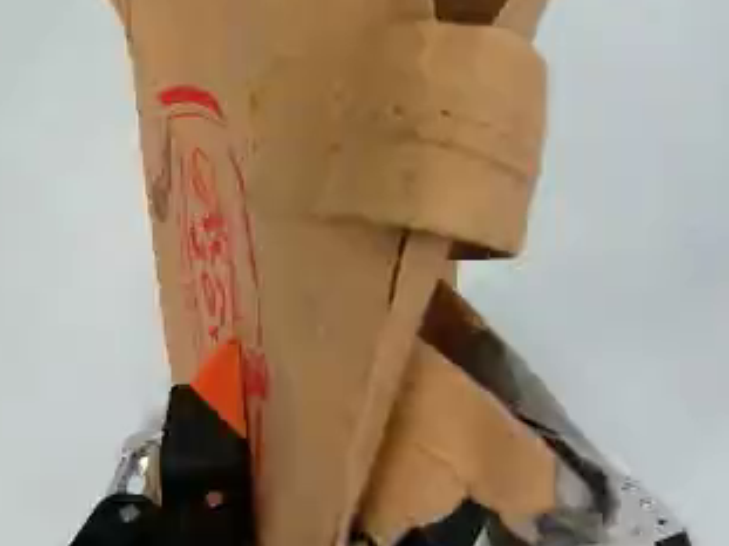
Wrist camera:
How far does the surface at (188, 504) sit from the surface at (612, 162), in cm? Tell me briefly.
Answer:
My estimate is 97.7 cm.
Could you estimate how far the surface at (645, 155) is from the camera, in cm? Tell me briefly.
Answer:
98.4 cm or so.
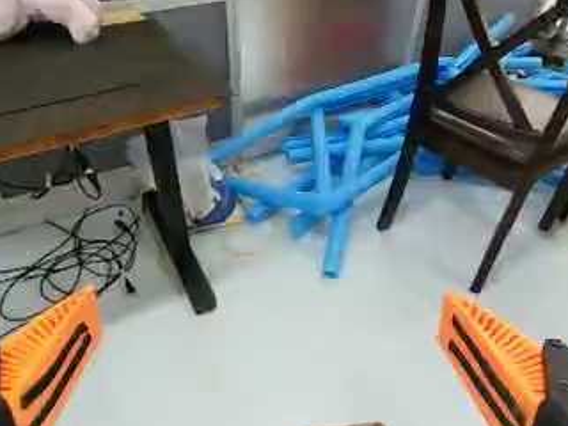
How far does the surface at (252, 313) sit from the surface at (224, 64), in cm? Tell me briefly.
Answer:
My estimate is 80.2 cm.
Could you estimate how far the surface at (219, 268) is from the camera, in cm? Tell me briefly.
Answer:
130.3 cm or so.
